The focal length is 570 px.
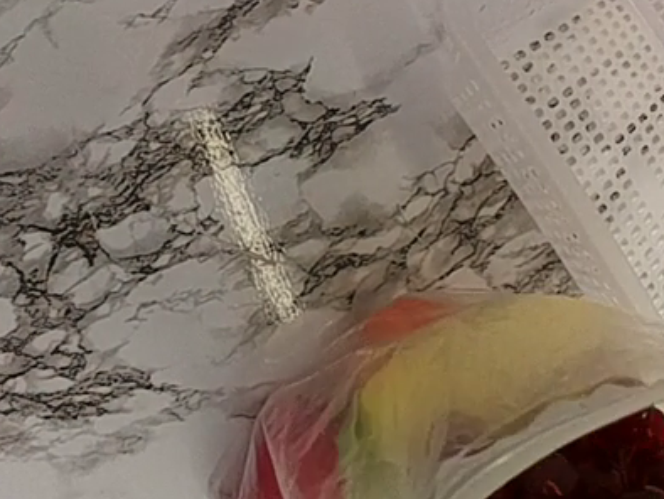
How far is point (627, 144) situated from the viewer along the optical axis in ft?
1.16

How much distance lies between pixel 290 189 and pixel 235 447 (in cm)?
14.3

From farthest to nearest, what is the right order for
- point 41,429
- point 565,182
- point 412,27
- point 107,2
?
1. point 412,27
2. point 107,2
3. point 41,429
4. point 565,182

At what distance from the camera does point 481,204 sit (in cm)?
33.1

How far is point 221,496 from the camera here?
11.33 inches

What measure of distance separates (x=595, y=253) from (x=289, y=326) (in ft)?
0.53

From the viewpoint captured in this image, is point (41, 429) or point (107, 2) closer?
point (41, 429)

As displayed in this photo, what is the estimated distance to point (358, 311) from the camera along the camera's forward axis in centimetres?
31.2

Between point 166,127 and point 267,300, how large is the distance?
110 mm

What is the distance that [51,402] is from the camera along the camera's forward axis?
0.907ft

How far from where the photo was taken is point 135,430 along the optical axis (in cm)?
28.4

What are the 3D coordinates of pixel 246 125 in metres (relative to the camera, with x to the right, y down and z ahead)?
(-0.048, -0.068, 0.310)

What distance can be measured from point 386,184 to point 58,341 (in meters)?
0.20

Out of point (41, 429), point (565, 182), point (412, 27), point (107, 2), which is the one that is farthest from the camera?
point (412, 27)

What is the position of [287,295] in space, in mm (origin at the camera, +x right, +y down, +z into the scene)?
(-24, 25, 305)

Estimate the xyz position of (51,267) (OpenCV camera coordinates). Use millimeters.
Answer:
(-152, 9, 283)

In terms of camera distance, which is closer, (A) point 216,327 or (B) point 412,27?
(A) point 216,327

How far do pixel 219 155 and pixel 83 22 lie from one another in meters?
0.12

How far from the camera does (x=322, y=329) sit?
307 millimetres

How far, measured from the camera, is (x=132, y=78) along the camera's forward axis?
300mm

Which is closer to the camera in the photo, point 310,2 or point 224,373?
point 224,373

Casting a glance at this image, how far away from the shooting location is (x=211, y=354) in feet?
0.97

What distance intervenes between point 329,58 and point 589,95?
0.18 meters
